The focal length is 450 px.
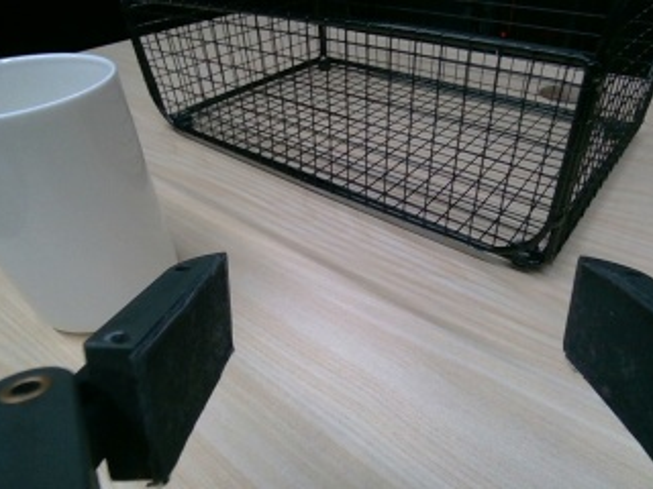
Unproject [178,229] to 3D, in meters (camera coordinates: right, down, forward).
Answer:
(-0.086, -0.009, 0.265)

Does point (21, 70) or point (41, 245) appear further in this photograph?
point (21, 70)

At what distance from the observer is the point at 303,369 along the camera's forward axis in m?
0.18

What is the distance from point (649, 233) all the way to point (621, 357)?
0.673ft

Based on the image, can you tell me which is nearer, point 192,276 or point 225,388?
point 192,276

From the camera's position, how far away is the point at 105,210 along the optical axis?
6.85 inches

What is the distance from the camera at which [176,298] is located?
7.5 cm

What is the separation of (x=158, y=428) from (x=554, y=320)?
178 mm

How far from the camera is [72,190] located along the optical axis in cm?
16.2

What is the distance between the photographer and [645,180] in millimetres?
274

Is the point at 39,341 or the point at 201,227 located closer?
the point at 39,341

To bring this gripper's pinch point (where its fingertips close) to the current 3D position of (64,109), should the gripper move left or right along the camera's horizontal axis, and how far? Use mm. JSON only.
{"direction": "left", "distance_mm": 101}

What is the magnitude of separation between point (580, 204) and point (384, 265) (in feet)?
0.37

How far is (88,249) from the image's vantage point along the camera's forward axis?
177mm

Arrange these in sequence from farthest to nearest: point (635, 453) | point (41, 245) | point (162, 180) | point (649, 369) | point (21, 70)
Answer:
point (162, 180) → point (21, 70) → point (41, 245) → point (635, 453) → point (649, 369)

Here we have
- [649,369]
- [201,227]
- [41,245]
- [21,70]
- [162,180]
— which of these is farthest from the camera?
[162,180]

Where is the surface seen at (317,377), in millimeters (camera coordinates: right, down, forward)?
(-3, 54, 179)

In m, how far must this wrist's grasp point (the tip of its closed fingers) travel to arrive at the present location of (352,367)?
0.08

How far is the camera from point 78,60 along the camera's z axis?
190 millimetres

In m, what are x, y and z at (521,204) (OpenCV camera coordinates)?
(0.117, -0.024, 0.258)

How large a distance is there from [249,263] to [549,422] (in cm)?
15.6

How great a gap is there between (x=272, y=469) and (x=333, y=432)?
0.95 inches

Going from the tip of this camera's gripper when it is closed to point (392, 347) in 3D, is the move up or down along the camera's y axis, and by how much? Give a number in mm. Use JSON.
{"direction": "down", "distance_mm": 37}

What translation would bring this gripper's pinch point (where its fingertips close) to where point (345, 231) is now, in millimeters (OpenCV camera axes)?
(-5, -14, 142)

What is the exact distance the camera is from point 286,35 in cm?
59.1

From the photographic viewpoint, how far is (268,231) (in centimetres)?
25.8
